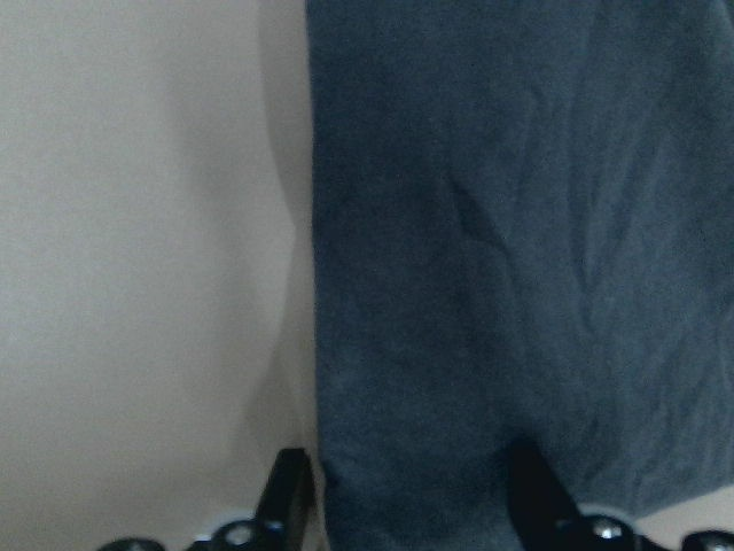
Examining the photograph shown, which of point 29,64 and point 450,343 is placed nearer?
point 29,64

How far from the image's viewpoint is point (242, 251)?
0.453 ft

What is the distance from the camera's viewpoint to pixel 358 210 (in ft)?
0.478

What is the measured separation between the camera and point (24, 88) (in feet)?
0.398

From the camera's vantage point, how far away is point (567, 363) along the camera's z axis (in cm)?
15.5

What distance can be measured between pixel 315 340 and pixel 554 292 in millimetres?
70

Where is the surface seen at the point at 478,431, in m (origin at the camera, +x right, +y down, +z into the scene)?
(0.032, 0.044, 0.153)

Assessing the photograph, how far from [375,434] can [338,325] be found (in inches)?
1.26

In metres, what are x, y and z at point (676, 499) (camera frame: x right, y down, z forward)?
(0.099, 0.071, 0.170)

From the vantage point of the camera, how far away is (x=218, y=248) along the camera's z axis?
136mm

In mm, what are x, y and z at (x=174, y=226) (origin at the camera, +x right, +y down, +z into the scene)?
(-48, -13, 133)

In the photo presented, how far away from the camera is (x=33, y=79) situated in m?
0.122

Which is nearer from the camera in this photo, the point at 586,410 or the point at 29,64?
the point at 29,64

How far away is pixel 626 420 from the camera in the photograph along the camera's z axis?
0.528 feet

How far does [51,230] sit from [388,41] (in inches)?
3.84

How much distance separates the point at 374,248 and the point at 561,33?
81mm

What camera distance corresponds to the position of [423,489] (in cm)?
15.1

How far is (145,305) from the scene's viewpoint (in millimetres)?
134

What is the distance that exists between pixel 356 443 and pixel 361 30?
11.2 centimetres

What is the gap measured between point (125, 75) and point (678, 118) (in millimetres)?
154

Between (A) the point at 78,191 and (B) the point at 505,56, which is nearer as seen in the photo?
(A) the point at 78,191
